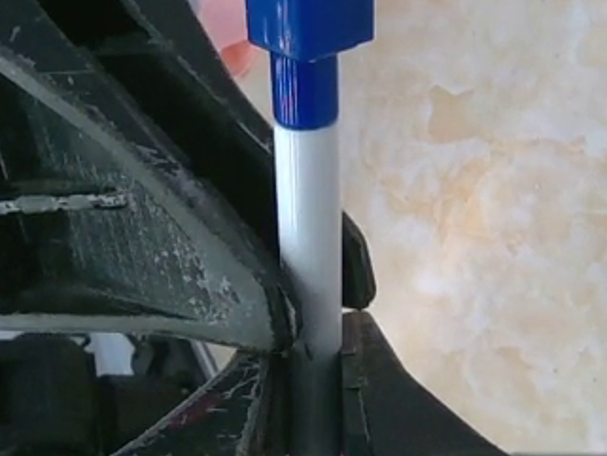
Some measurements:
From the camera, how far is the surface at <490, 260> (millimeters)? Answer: 332 millimeters
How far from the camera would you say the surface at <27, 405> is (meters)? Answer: 0.444 meters
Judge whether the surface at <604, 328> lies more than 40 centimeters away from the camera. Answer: No
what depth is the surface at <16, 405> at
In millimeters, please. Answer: 441 millimeters
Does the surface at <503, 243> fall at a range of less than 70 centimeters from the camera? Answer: Yes
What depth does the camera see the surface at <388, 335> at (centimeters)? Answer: 38.1 centimeters
